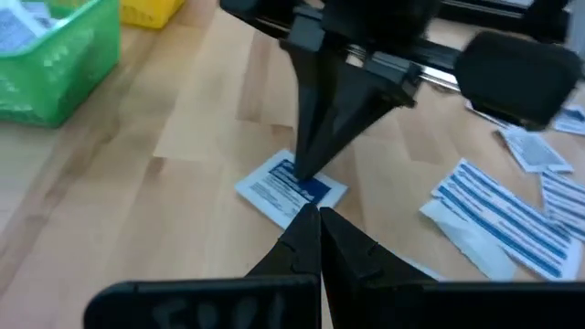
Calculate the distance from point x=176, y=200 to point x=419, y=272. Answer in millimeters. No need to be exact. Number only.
137
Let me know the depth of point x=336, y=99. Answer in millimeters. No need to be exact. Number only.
159
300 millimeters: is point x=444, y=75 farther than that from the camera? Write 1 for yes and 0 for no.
0
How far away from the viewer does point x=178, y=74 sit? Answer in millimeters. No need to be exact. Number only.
238
